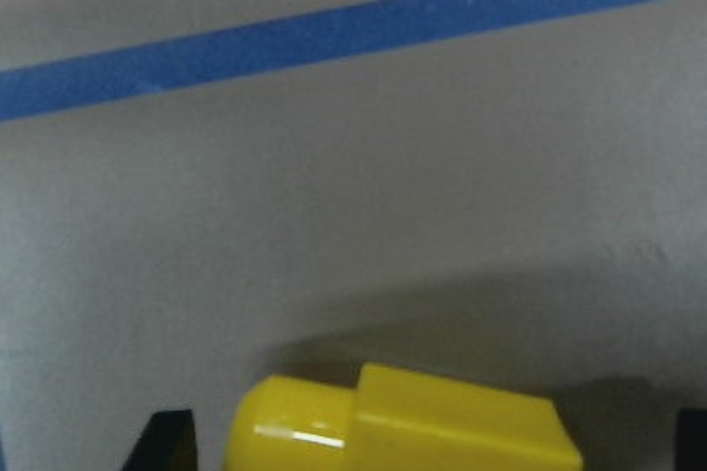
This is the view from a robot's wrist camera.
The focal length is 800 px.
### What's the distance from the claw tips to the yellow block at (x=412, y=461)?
1.4in

